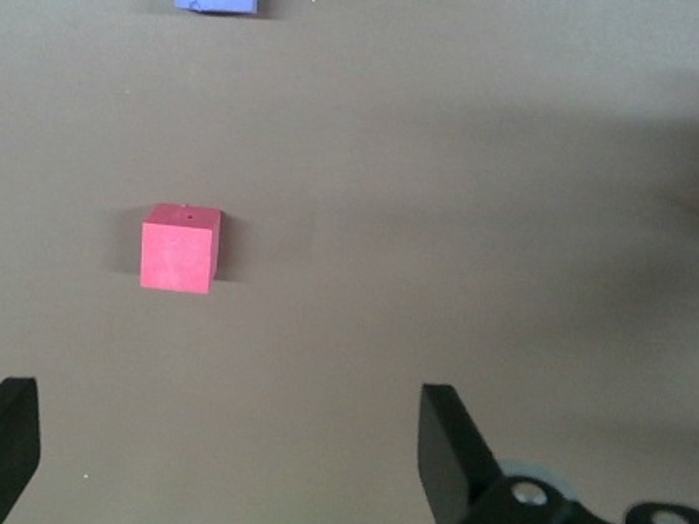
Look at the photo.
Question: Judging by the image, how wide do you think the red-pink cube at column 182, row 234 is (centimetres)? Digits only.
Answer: 6.5

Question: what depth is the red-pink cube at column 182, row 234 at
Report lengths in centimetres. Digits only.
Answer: 55.2

